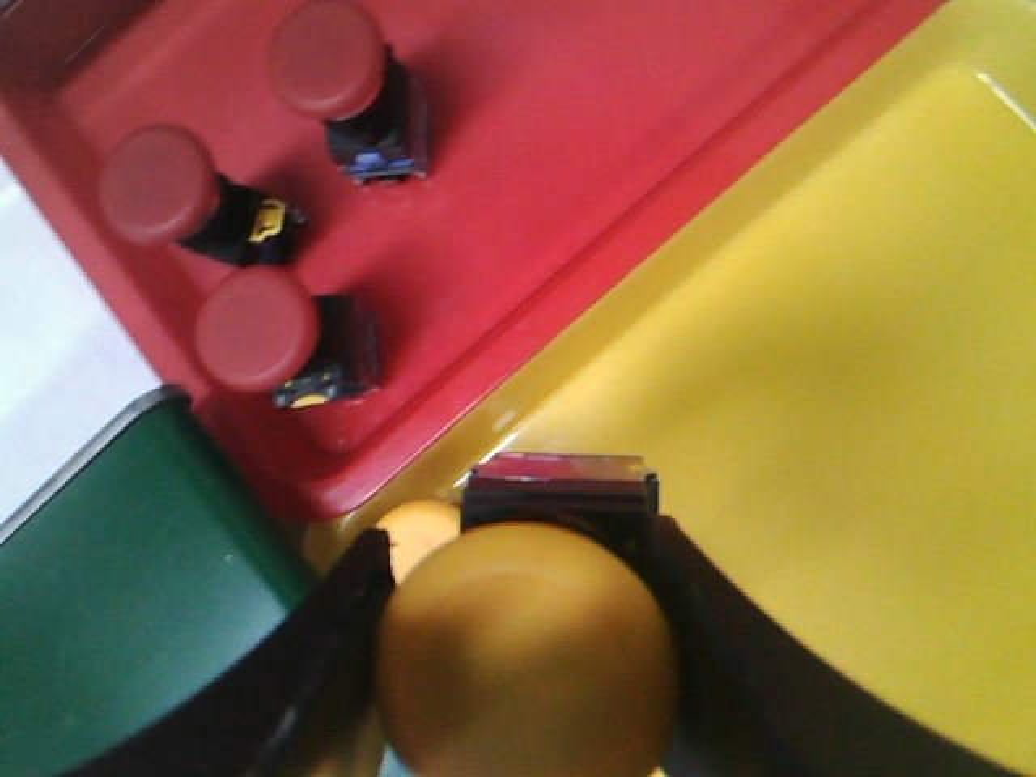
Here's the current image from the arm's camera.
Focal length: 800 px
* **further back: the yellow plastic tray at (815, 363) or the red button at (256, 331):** The yellow plastic tray
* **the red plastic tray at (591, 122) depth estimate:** 31 centimeters
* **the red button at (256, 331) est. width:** 4 centimeters
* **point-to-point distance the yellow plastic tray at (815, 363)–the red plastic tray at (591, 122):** 13 centimeters
